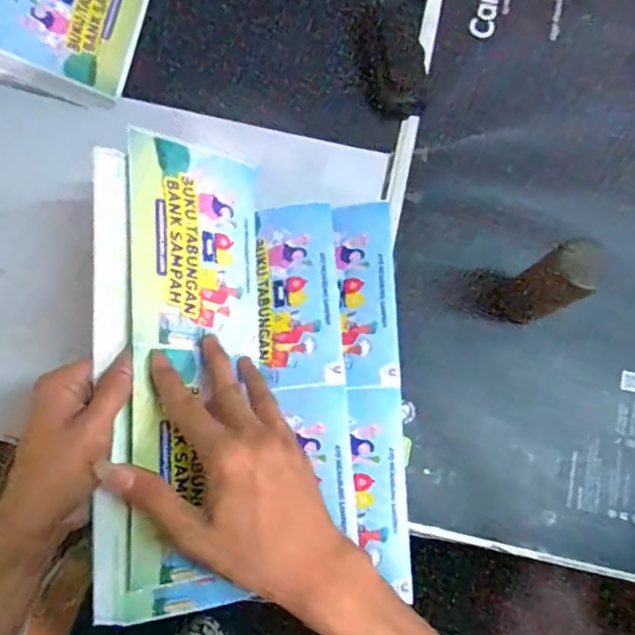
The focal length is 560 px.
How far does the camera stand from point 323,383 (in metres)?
0.430

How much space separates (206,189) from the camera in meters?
0.428

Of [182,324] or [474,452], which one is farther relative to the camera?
[474,452]

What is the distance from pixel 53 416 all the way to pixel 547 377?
38.9cm

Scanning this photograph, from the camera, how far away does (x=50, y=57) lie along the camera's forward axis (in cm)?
50.6

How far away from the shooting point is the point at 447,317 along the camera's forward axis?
0.501 metres

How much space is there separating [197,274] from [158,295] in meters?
0.038

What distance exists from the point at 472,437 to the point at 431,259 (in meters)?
0.159

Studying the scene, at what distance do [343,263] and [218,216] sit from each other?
0.109 metres

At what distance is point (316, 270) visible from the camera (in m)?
0.460

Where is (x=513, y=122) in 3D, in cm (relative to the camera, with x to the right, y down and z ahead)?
(18.1, -18.1, 55.4)

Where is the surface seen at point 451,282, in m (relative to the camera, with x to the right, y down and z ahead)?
(0.116, -0.030, 0.508)

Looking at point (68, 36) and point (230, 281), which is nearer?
point (230, 281)

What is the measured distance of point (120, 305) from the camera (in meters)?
0.364

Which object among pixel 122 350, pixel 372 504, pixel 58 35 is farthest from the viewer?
pixel 58 35

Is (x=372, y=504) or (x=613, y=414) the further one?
(x=613, y=414)

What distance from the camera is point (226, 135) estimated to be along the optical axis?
522 mm

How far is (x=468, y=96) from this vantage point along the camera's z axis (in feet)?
1.834

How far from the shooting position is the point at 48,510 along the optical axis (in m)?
0.318

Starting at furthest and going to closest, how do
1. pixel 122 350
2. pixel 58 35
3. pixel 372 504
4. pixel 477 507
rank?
1. pixel 58 35
2. pixel 477 507
3. pixel 372 504
4. pixel 122 350

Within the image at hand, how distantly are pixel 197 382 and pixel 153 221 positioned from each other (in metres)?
0.116

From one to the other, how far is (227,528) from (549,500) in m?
0.293

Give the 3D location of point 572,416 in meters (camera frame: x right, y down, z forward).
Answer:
(0.215, 0.085, 0.490)
